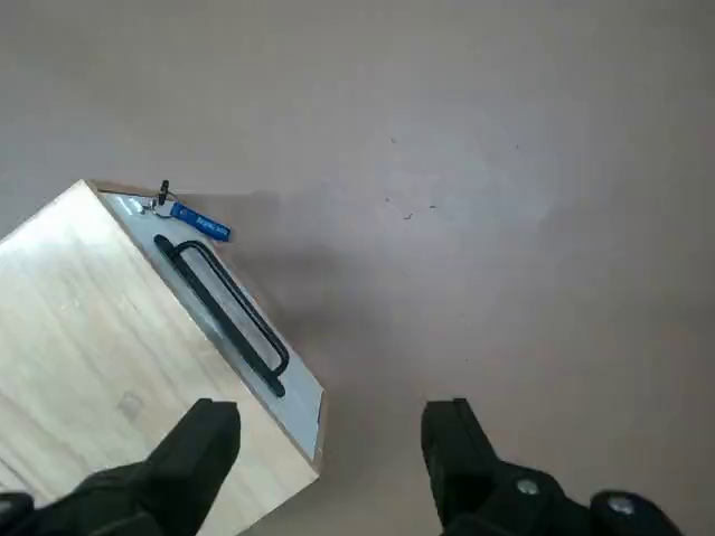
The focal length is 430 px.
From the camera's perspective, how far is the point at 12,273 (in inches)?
15.14

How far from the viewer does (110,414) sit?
39.6 cm

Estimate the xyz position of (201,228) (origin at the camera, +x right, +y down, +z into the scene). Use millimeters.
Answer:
(-192, -48, 535)

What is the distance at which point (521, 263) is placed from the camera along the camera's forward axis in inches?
23.68

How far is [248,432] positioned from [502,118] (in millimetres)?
499

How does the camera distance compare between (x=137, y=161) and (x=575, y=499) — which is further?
(x=575, y=499)

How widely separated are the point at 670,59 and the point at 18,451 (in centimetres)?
88.0

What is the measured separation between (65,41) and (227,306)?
42.3 centimetres

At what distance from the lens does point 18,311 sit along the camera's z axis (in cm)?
38.7

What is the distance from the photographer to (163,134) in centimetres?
57.9

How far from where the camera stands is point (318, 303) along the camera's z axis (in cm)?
60.4

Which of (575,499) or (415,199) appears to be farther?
(575,499)

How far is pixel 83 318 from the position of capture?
1.274 feet

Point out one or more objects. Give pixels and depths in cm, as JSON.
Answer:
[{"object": "black bar handle", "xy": [223, 313], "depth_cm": 44.8}, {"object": "hook", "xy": [163, 190], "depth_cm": 48.1}]

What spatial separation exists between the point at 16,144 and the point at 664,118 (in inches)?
34.40

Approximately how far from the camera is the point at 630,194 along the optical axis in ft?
1.949

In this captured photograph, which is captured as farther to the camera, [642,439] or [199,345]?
[642,439]

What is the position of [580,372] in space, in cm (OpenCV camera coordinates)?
(32.1, 15.0, 61.7)
